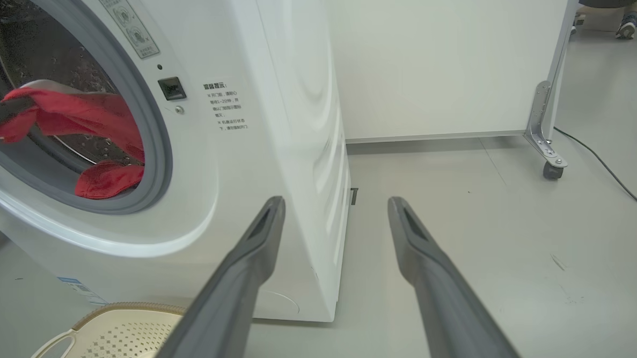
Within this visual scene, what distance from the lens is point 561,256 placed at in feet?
1.666

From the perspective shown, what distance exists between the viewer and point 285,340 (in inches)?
18.75

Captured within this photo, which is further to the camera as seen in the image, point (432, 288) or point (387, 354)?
point (387, 354)

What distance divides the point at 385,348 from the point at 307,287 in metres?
0.182

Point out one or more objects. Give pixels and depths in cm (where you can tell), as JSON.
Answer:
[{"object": "caster", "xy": [551, 170], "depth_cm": 66.8}, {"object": "dark cable", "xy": [613, 174]}, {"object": "machine", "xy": [262, 148], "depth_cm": 25.2}, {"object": "basket", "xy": [117, 336], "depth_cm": 45.6}]

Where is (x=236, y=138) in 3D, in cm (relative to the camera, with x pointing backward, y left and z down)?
(-24.7, 7.6, -3.8)

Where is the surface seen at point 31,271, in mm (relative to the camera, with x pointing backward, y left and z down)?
(-741, 835, 269)

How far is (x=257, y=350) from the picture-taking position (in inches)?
18.49

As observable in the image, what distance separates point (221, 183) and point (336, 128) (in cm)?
33.4

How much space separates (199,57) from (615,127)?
48.43 inches

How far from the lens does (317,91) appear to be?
41.6 cm

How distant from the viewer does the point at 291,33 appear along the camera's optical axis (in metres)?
0.297

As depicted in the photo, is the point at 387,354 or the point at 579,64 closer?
the point at 387,354

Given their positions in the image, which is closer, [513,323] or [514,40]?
[513,323]

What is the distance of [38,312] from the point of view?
614 mm

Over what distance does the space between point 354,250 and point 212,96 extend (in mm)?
488

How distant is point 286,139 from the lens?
0.900 feet

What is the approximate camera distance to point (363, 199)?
0.757 meters
